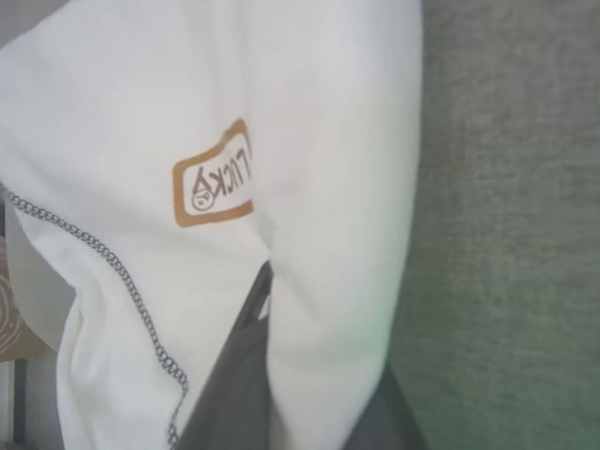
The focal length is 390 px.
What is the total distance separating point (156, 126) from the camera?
0.130m

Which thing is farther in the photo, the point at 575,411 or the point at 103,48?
the point at 103,48

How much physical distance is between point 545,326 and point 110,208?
13.5 cm

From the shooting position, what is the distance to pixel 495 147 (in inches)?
3.11

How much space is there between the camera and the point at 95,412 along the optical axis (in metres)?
0.153

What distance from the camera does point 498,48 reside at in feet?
0.254

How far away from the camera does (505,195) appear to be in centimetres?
7.8

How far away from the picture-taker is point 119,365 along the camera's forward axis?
0.476 ft

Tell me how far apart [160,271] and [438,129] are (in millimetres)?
98

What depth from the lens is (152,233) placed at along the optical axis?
0.132 meters

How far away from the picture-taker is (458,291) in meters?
0.086

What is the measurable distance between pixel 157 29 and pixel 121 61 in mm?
18

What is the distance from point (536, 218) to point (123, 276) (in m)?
0.133

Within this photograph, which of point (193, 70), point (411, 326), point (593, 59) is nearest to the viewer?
point (593, 59)

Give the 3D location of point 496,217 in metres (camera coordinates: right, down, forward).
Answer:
(0.040, -0.001, 0.080)

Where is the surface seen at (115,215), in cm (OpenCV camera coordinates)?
(-6.7, -0.3, 13.9)

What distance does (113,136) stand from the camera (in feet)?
0.445

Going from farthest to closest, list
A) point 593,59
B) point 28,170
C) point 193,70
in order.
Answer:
point 28,170
point 193,70
point 593,59

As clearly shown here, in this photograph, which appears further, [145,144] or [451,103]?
[145,144]

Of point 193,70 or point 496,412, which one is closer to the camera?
point 496,412

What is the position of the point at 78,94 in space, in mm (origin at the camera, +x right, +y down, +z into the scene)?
(-80, -47, 139)

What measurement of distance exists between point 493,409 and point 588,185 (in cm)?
4.9

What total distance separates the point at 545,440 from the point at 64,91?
17.5cm
